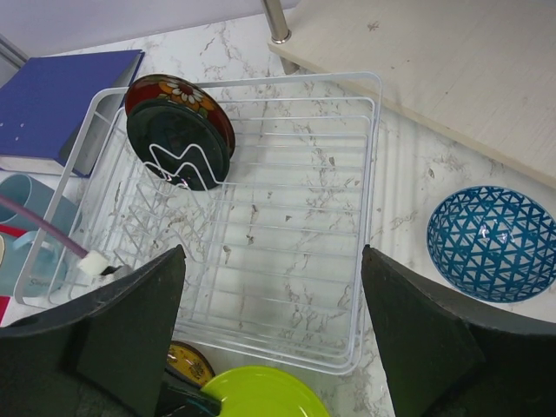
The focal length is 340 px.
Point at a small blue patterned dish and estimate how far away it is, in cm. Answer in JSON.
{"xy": [491, 243], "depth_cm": 36.7}
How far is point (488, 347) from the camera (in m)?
0.06
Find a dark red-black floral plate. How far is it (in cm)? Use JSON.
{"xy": [187, 94], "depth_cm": 40.5}
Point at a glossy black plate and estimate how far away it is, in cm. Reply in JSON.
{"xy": [178, 143], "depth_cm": 44.2}
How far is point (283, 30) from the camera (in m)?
0.48
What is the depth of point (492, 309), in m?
0.08
